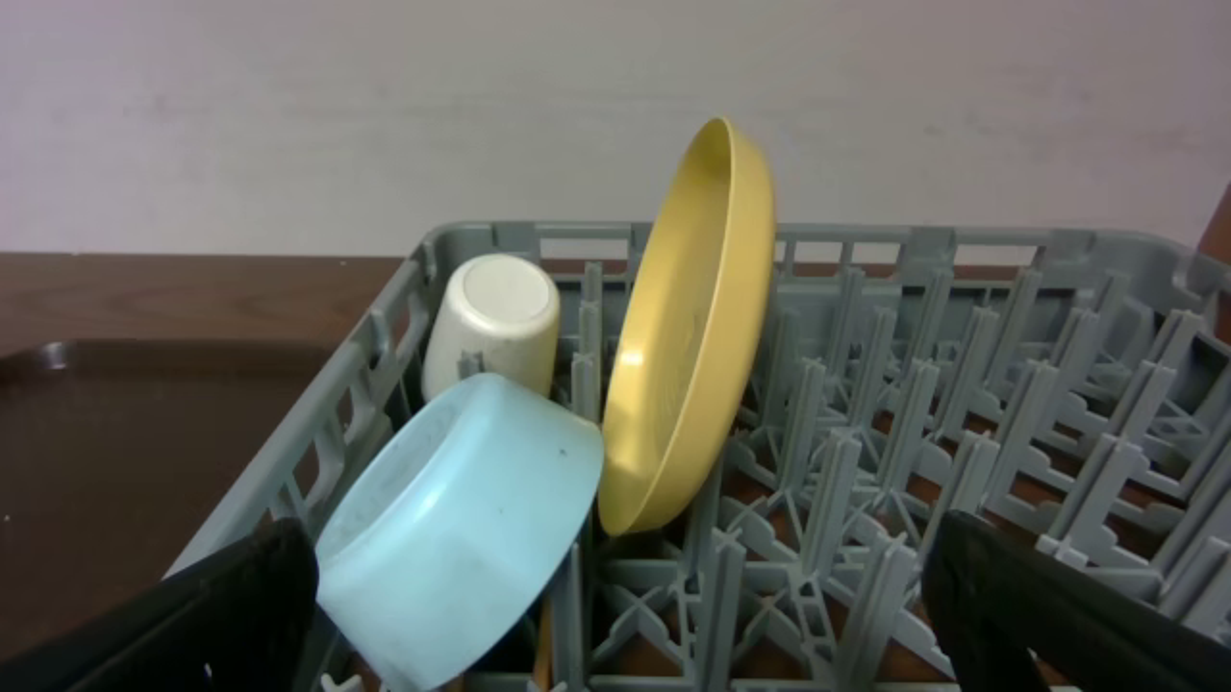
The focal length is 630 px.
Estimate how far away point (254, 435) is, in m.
0.379
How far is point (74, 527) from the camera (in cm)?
31.4
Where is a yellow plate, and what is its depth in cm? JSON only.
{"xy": [706, 354], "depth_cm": 19.0}
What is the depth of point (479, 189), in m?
0.594
